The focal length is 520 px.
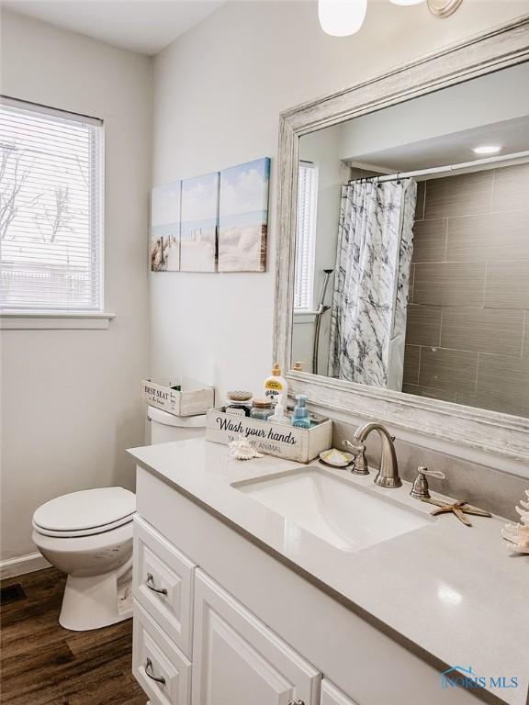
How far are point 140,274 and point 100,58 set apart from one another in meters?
1.03

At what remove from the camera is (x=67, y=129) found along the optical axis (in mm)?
2426

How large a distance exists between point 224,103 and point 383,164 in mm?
943

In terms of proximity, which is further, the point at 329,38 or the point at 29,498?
the point at 29,498

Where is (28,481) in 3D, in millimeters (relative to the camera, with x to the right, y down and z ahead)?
(-1108, 607, 2430)

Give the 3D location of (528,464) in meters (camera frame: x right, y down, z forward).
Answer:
(0.58, 0.24, 1.13)

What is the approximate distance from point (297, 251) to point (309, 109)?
0.45m

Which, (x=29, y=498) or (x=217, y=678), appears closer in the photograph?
(x=217, y=678)

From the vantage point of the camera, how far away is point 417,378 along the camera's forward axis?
1.37 metres

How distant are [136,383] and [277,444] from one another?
1394 mm

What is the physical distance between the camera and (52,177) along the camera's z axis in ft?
7.89

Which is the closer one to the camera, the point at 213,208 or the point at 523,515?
the point at 523,515

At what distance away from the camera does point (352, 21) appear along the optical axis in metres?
1.41

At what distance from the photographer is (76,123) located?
2.44 meters

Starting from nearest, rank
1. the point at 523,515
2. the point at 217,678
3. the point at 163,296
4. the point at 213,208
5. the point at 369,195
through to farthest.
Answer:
the point at 523,515, the point at 217,678, the point at 369,195, the point at 213,208, the point at 163,296

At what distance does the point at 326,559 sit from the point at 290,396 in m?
0.86

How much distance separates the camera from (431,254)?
1312 mm

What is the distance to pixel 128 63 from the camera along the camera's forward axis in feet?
8.34

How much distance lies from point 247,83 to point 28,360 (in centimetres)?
153

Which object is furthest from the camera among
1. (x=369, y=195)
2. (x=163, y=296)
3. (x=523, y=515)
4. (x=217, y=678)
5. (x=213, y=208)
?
(x=163, y=296)

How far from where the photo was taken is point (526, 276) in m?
1.13

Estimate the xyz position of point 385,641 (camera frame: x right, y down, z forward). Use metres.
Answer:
(0.19, 0.44, 0.79)

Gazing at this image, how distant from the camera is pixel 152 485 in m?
1.47
